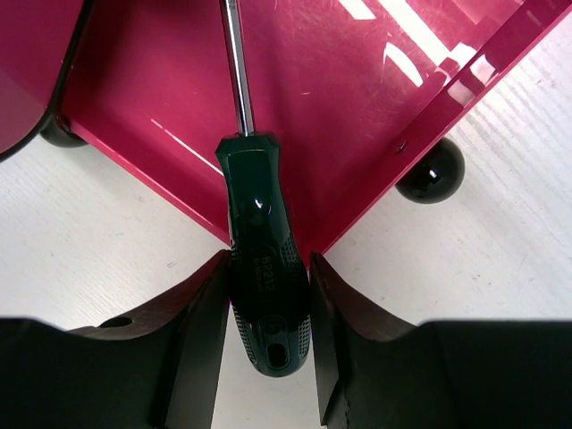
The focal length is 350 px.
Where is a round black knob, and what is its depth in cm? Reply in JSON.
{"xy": [433, 179], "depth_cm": 15.8}
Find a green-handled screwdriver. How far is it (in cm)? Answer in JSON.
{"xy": [269, 290], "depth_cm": 12.9}
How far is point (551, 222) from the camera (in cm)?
17.3
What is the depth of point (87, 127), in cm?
16.2
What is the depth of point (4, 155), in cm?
13.1
